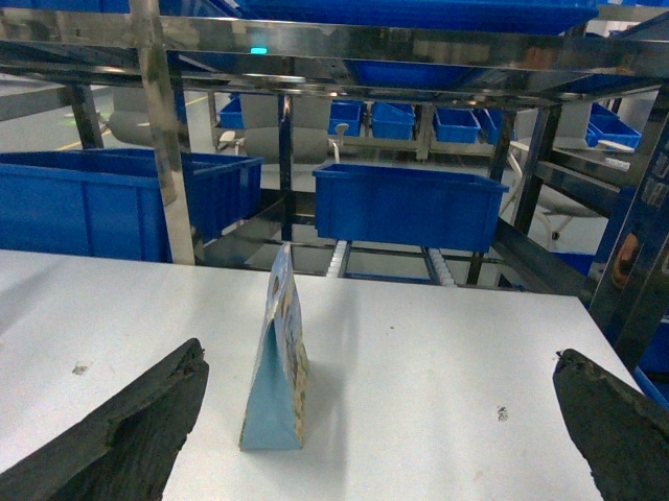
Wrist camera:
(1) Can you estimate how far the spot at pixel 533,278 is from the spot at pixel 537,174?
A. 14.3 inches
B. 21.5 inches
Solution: A
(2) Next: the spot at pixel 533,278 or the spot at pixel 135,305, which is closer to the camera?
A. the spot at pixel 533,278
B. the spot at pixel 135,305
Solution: B
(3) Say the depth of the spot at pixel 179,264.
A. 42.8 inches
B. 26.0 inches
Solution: B
